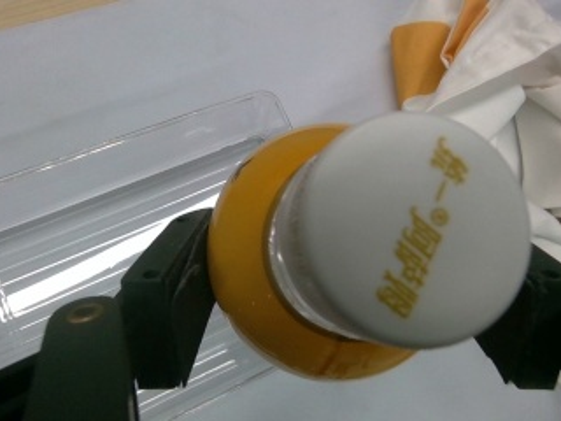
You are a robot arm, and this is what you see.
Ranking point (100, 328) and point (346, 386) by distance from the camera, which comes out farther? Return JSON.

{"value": "point (346, 386)"}

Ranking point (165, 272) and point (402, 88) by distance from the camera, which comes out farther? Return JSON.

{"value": "point (402, 88)"}

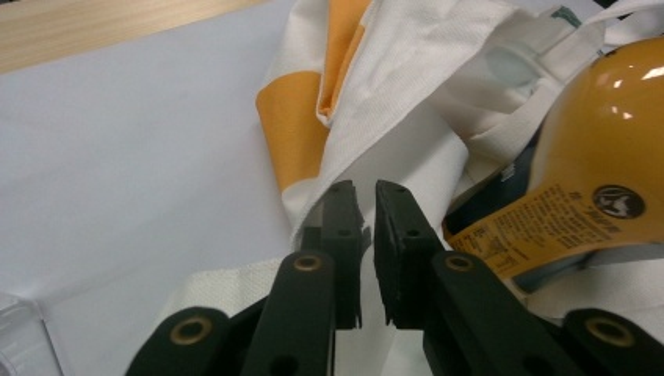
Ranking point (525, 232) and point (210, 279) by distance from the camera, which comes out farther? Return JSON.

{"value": "point (210, 279)"}

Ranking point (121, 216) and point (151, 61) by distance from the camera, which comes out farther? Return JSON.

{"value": "point (151, 61)"}

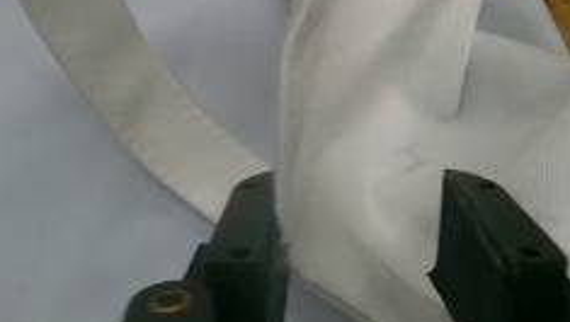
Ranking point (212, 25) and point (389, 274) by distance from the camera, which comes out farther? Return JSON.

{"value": "point (212, 25)"}

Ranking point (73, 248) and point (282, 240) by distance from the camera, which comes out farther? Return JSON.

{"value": "point (73, 248)"}

